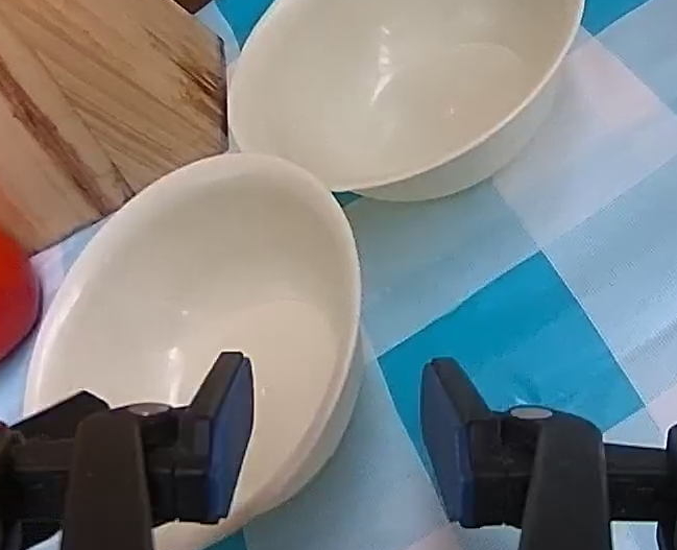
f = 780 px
Of point (483, 167) and point (344, 124), the one in front from the camera's view is point (483, 167).
The scene depth at point (58, 166) is 29.5 centimetres.
Seen from the camera, point (95, 47) lies further off than point (671, 18) by about 3.5 centimetres.
